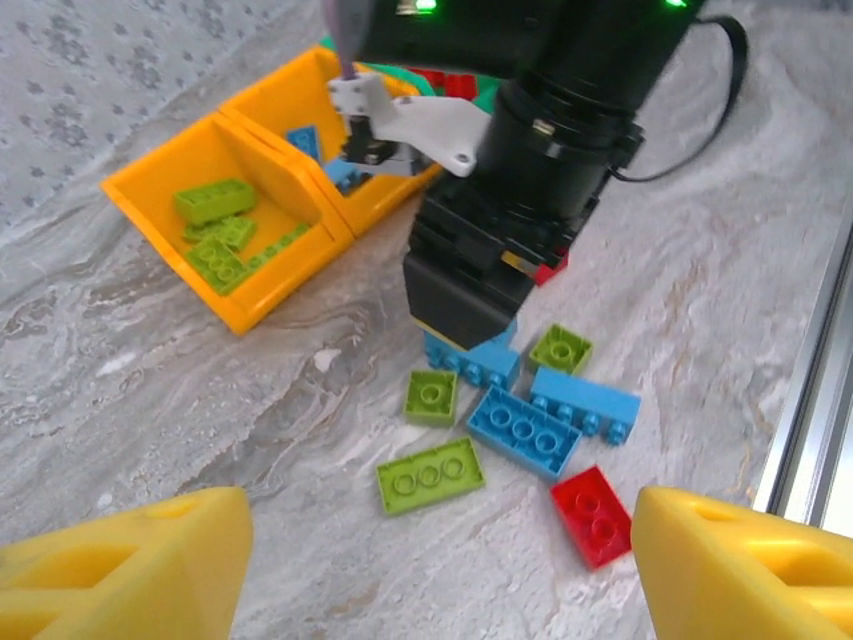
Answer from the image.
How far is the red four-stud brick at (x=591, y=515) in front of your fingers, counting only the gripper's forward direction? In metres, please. 0.146 m
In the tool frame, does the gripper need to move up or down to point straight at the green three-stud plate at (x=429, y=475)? down
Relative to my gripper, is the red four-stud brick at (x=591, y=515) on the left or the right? right
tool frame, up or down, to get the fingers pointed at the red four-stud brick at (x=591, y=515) down
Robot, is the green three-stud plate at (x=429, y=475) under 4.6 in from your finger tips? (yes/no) no
